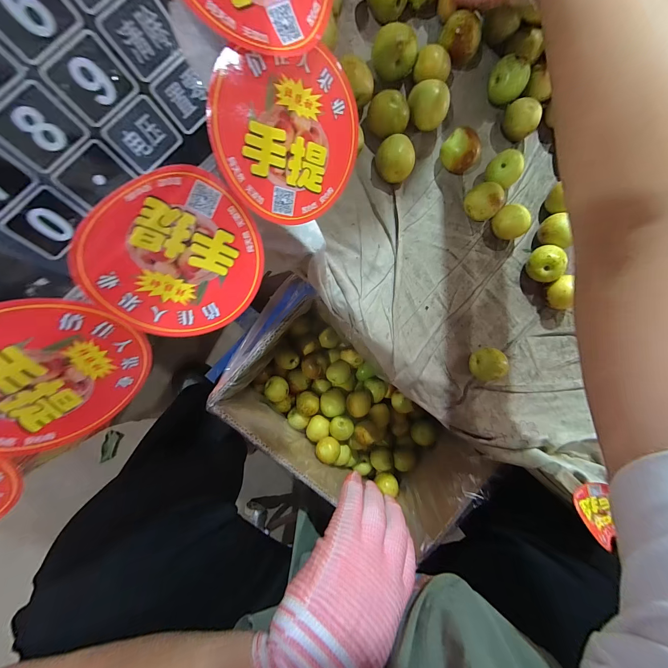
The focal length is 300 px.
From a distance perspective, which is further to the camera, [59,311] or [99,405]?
[99,405]

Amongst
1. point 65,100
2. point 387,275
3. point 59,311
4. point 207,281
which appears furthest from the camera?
point 387,275

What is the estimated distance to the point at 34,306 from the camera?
0.114 metres

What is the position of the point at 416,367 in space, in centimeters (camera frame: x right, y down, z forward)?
(9.4, 3.9, 34.1)

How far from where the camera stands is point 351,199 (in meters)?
0.323

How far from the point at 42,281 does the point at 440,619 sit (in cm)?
29.6

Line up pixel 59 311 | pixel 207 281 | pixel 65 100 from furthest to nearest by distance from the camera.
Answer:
pixel 207 281 → pixel 59 311 → pixel 65 100

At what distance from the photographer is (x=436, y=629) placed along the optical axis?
20.0 centimetres

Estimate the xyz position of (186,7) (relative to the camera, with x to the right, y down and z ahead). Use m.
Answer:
(-0.050, -0.111, 0.101)

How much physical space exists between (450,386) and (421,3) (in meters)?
0.413

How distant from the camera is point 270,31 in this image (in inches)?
4.62

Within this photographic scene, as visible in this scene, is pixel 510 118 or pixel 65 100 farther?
pixel 510 118

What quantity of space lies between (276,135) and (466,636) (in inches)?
11.71

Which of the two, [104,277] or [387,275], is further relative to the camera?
[387,275]

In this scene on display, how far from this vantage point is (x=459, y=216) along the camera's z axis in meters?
0.348

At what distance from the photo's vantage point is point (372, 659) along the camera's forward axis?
0.598ft

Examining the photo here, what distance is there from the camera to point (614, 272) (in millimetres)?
171

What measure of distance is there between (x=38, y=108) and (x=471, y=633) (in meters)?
0.324

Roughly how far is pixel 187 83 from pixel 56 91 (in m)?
0.041

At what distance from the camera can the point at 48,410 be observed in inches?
5.39

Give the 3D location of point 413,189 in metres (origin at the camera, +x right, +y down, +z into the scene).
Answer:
(0.089, -0.163, 0.336)

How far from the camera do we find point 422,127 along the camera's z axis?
1.042ft

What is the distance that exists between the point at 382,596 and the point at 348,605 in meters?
0.030
